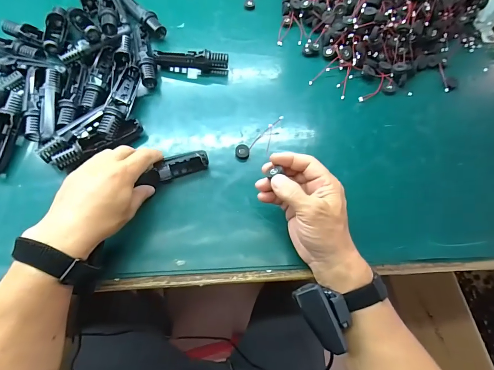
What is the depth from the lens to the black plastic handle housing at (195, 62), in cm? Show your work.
Edge pixels: (154, 61), (228, 63)
Actual size across the view ≈ 12.0 cm
Size in pixels = √((228 − 154)² + (63 − 61)²) = 74 px
Focal length ≈ 290 px
Depth = focal length × actual size ÷ size in pixels = 290 × 12.0 ÷ 74 = 47.0 cm
